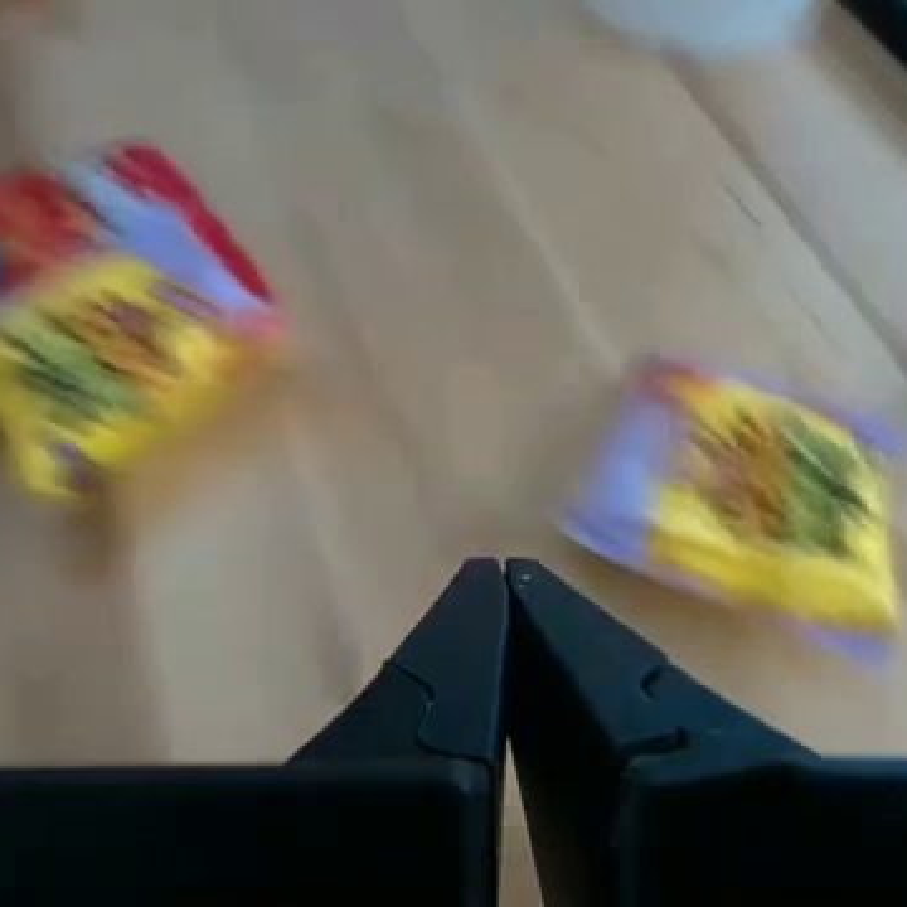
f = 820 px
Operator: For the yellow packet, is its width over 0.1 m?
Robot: nope
